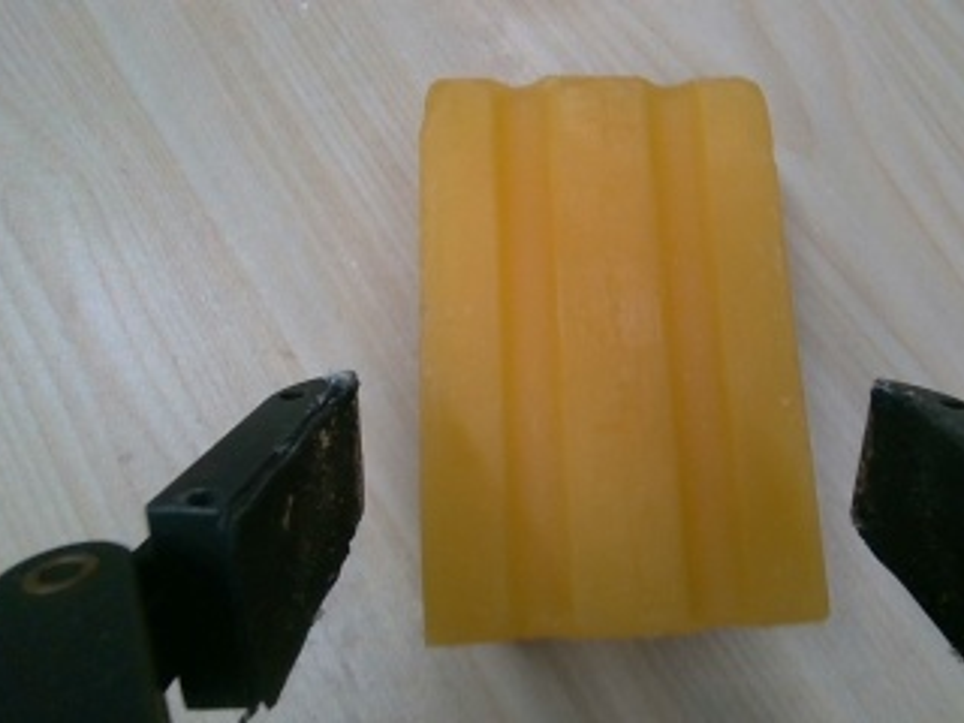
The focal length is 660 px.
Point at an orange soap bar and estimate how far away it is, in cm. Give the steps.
Position in the image: (619, 486)
Edges: (606, 79), (627, 633)
Span in pixels = √((627 - 606)² + (633 - 79)²) = 554 px
Actual span ≈ 10.5 cm
Distance = focal length · actual span / span in pixels = 660 · 10.5 / 554 = 12.5 cm
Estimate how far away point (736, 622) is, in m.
0.115
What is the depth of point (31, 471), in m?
0.141
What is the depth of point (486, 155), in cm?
12.8
